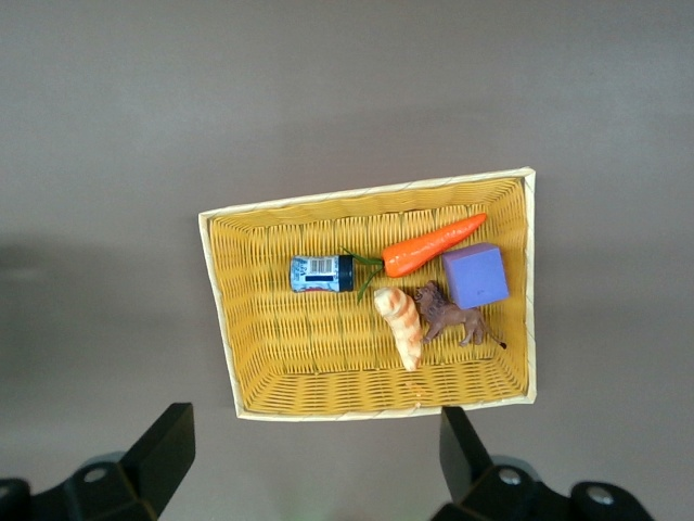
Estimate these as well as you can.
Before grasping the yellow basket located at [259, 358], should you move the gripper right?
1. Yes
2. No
2. No
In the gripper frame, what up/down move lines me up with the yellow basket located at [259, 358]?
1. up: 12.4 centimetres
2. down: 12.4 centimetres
2. down: 12.4 centimetres
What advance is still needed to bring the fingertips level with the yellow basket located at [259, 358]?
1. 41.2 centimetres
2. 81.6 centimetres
1. 41.2 centimetres
